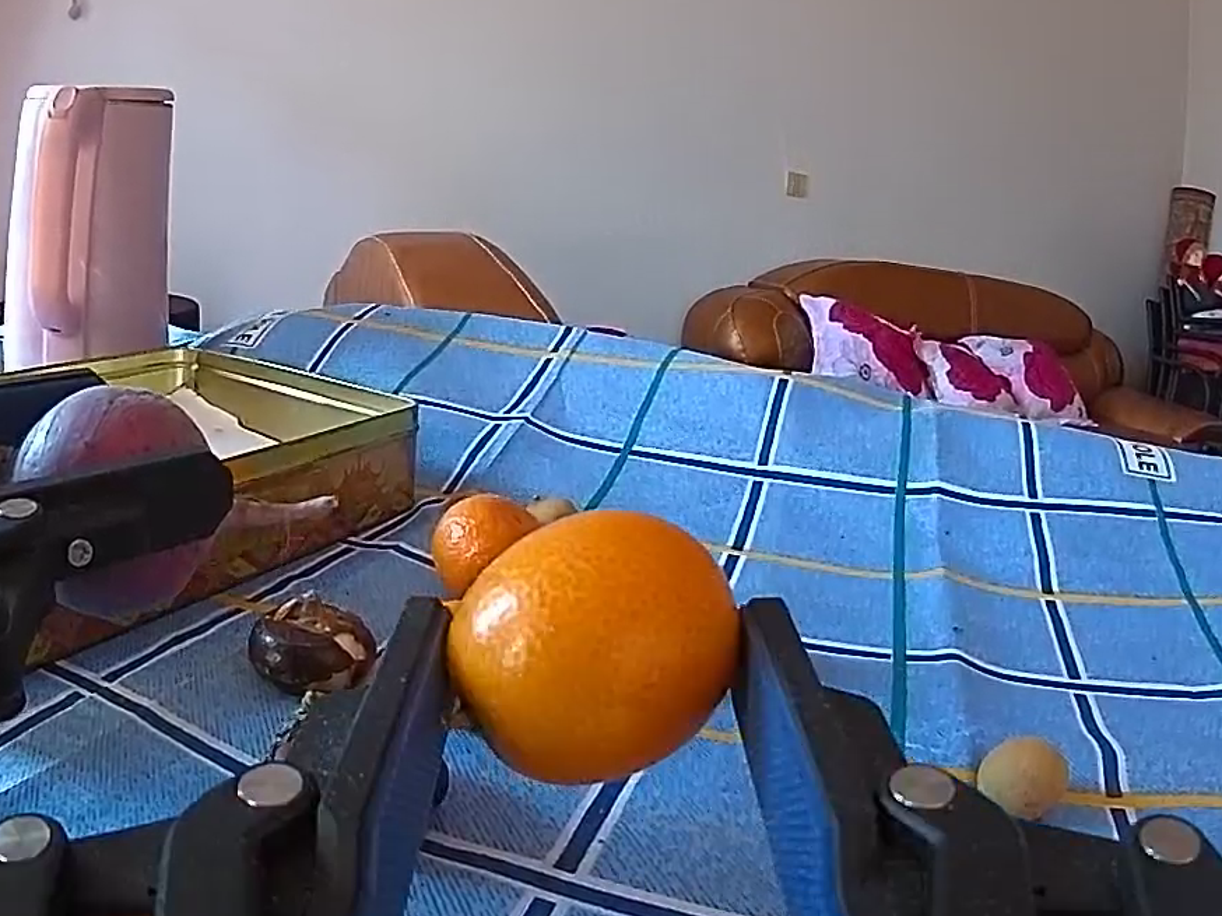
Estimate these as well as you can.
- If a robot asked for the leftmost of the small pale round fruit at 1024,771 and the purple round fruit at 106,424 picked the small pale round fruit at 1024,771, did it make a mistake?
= yes
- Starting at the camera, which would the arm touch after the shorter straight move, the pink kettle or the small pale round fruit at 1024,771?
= the small pale round fruit
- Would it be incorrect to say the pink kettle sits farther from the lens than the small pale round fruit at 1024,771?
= no
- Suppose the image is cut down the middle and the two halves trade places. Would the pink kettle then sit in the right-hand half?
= yes
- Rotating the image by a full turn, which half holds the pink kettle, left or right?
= left
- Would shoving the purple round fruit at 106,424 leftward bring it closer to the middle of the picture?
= no
